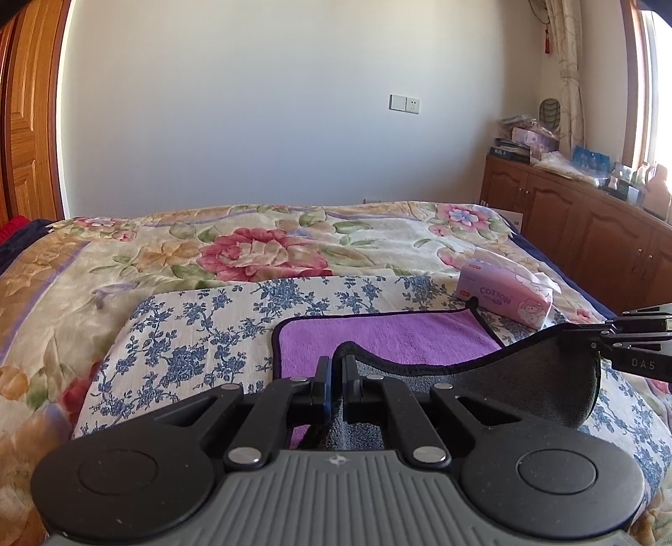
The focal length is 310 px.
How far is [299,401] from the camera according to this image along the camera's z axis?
9.4 cm

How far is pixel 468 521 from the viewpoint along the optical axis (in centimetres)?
3.9

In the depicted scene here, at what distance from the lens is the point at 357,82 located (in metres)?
1.350

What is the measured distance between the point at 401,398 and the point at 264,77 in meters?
1.632

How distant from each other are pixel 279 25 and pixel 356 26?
0.390 meters

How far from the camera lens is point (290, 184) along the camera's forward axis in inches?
61.47

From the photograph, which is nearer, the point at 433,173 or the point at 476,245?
the point at 476,245

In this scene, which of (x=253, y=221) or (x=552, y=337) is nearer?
(x=552, y=337)

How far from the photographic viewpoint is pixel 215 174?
1445 mm

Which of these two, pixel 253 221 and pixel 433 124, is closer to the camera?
pixel 253 221

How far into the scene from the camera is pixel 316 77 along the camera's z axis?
130.1 cm

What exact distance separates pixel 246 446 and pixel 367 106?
5.576ft

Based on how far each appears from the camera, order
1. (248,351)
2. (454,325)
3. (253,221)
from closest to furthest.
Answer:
1. (248,351)
2. (454,325)
3. (253,221)

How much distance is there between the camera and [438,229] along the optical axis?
853 mm

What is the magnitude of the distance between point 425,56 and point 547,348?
69.05 inches

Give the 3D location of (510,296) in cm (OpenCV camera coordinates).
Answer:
(26.1, 0.9, 42.6)

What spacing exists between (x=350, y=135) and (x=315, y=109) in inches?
9.20

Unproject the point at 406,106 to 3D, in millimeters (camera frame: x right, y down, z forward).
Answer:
(366, -1005, 1459)

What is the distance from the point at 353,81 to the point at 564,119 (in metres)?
1.210

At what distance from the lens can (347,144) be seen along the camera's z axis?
4.982ft

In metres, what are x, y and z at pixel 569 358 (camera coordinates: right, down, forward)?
(0.193, 0.057, 0.206)

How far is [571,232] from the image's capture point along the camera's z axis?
1.127 metres

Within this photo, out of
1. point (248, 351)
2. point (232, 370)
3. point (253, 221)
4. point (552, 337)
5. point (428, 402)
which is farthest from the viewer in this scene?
point (253, 221)
